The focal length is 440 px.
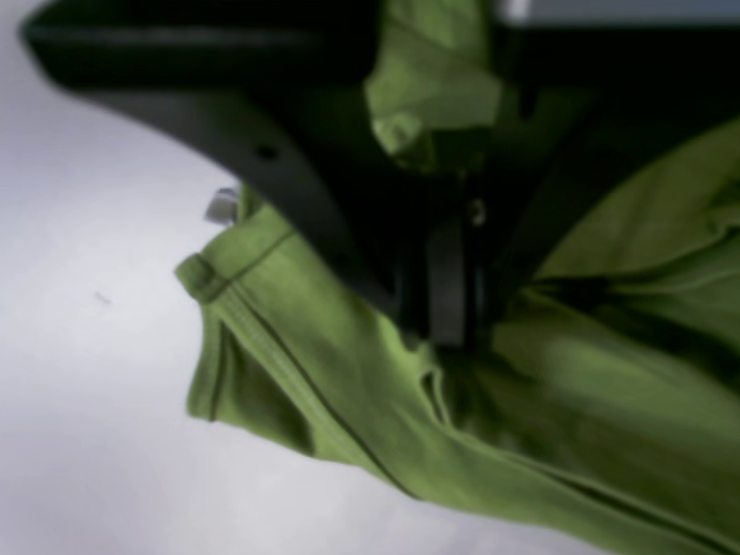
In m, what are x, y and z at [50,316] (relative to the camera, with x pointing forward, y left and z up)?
(0.176, 0.112, -0.014)

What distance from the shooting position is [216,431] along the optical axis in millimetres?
166

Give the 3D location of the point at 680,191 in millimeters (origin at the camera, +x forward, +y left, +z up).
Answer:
(117, -89, 25)

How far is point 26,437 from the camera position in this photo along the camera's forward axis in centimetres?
18.0

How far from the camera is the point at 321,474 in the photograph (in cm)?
16.0

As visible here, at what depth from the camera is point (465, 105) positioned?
0.425 feet

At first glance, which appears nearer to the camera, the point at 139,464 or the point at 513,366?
the point at 513,366

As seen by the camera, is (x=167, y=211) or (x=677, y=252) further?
(x=167, y=211)

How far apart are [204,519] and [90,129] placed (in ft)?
0.468

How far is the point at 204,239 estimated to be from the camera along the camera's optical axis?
0.164 metres

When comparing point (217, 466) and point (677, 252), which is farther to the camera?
point (217, 466)

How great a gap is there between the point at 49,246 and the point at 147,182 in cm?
4.2

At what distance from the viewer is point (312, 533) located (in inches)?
6.35

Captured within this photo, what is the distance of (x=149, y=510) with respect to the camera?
0.173 metres

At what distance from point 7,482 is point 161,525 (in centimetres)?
6.2

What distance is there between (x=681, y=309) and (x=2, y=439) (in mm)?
240

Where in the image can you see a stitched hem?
[234, 303]

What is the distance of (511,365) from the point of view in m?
0.125
